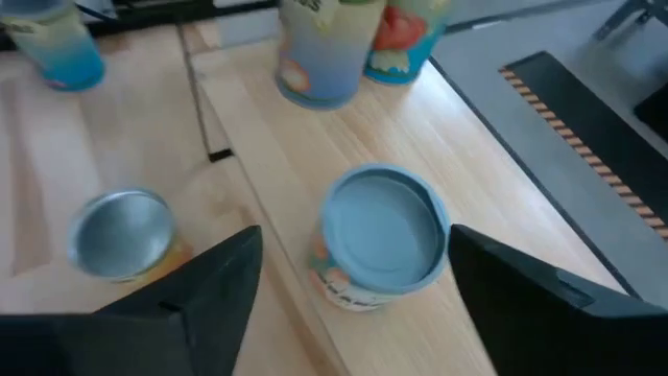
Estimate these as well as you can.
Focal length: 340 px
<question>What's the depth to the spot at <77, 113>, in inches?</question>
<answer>15.0 inches</answer>
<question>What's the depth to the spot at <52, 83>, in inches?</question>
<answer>15.0 inches</answer>
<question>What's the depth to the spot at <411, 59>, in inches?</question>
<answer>10.5 inches</answer>
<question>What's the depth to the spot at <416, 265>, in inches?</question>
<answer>5.9 inches</answer>
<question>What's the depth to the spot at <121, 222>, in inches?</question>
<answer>9.6 inches</answer>
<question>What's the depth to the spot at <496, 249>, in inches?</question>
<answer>3.4 inches</answer>
